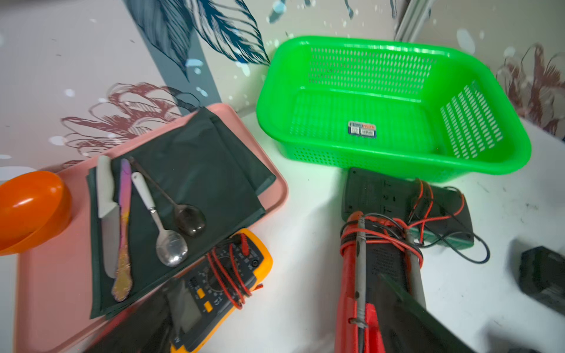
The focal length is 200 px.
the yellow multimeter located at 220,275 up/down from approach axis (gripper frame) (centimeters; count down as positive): 11.4
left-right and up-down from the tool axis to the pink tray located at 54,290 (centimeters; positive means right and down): [-30.2, 16.5]
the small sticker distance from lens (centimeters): 39.9
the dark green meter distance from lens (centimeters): 29.8
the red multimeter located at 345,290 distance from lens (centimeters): 20.2
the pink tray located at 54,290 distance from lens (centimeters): 26.5
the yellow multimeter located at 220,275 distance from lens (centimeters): 22.9
